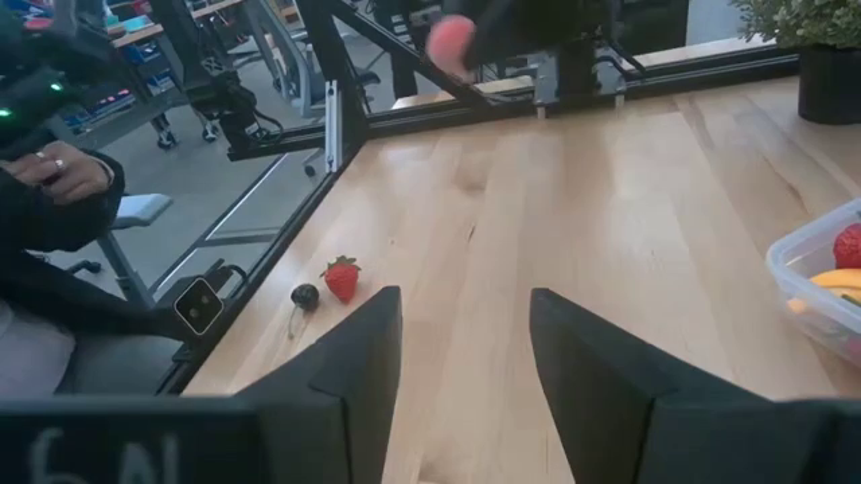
The strawberry at (339,274) — depth? Answer: The depth is 41.5 centimeters.
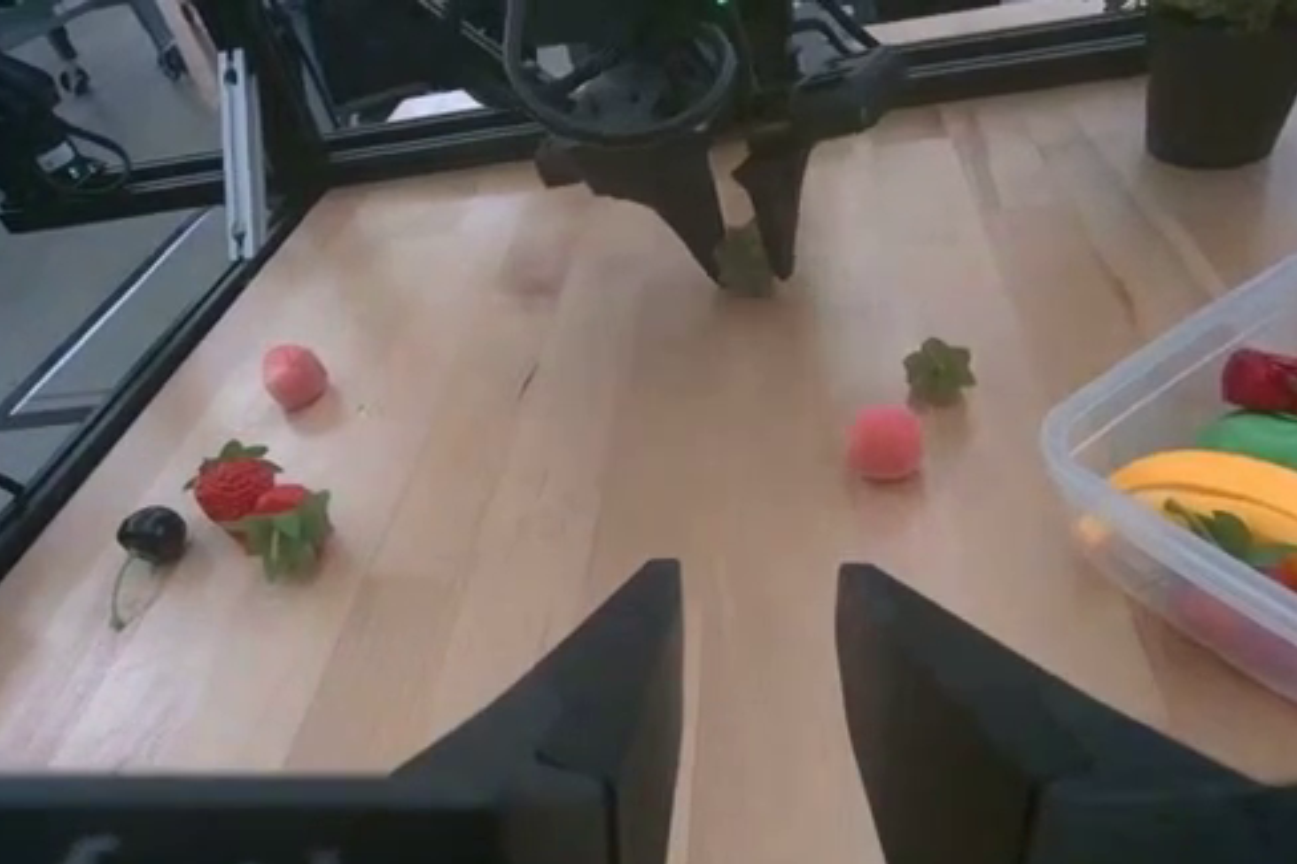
The pink fruit at (883,453) — depth? Answer: The depth is 33.0 centimeters.
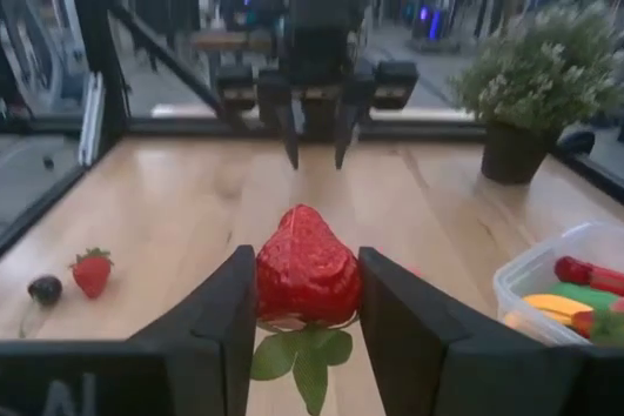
The red strawberry at (91,269) — depth? Answer: The depth is 33.4 centimeters.
